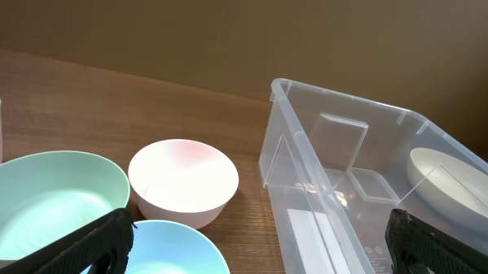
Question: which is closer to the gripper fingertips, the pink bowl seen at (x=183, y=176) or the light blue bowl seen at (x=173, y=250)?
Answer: The light blue bowl.

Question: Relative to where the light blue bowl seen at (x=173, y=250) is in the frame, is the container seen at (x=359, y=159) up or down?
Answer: Up.

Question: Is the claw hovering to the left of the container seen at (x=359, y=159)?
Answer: Yes.

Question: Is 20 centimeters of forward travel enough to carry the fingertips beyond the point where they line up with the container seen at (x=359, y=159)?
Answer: No.

